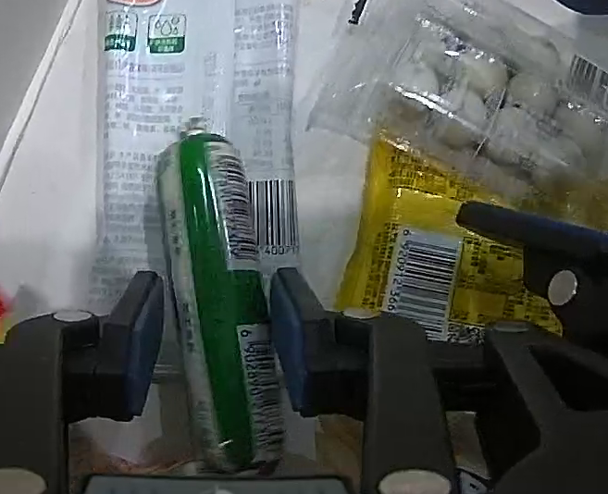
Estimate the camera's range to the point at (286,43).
Maybe 20.2 centimeters.
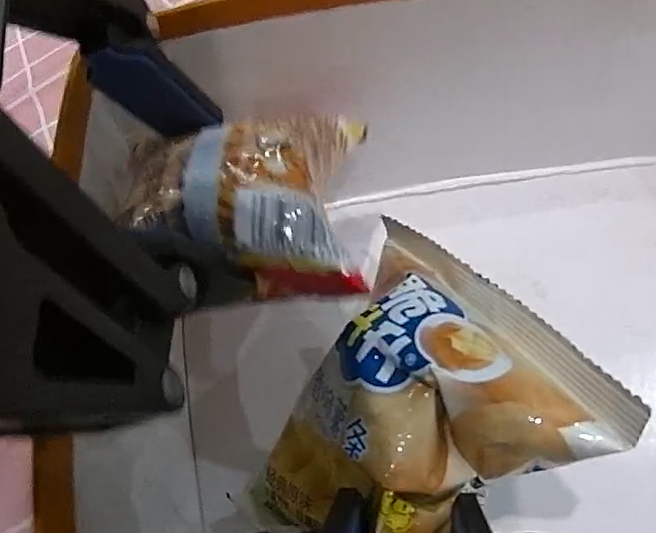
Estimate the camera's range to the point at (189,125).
Maybe 18.5 centimeters.
